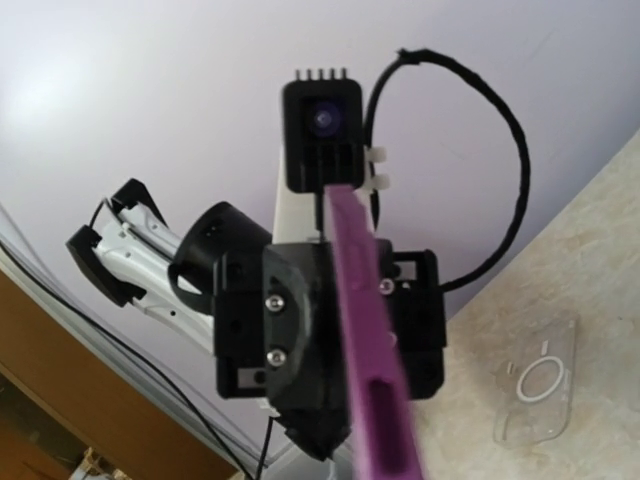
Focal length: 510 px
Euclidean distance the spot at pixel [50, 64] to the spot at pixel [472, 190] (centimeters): 63.6
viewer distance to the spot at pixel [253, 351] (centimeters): 22.2
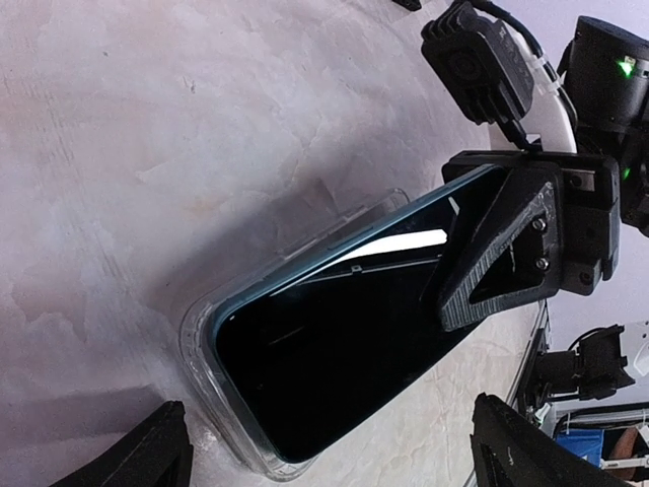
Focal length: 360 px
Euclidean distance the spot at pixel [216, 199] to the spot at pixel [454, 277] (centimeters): 9.4
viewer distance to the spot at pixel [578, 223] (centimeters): 14.1
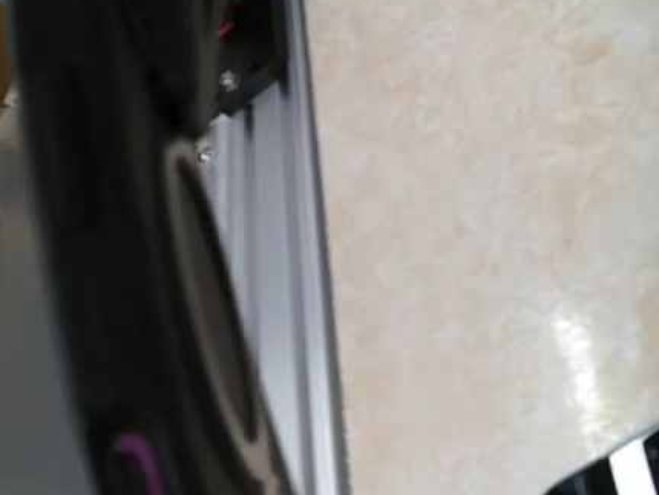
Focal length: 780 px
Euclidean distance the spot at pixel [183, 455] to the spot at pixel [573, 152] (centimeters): 23.2
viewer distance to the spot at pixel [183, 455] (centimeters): 7.9
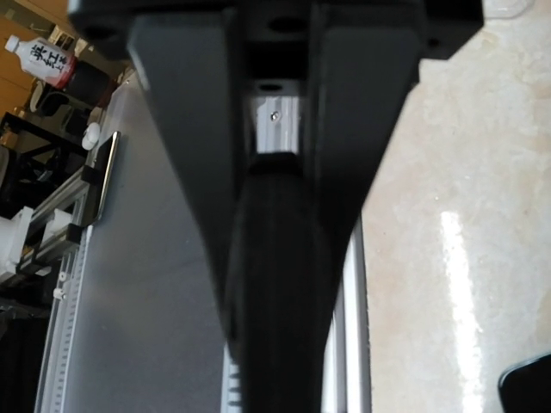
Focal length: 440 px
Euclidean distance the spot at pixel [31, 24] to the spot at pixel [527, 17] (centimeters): 565.1
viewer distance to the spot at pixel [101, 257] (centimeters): 59.8
